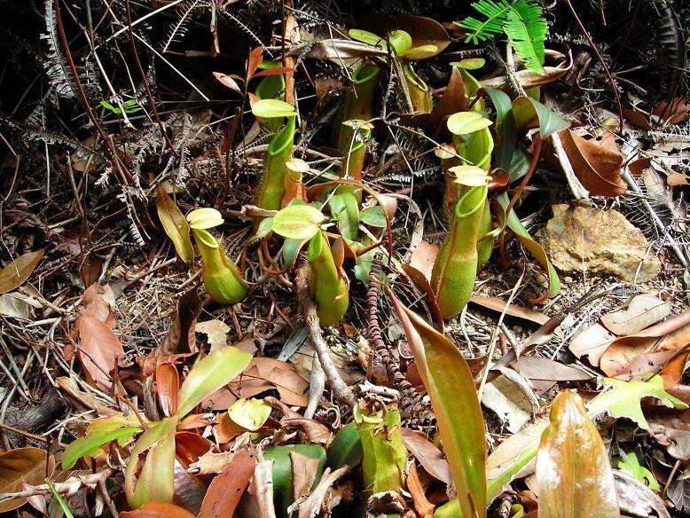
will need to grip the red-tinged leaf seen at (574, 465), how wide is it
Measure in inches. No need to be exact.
roughly 2 inches
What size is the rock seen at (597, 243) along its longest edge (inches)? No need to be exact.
roughly 5 inches
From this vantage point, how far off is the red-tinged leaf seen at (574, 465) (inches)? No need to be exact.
roughly 18 inches
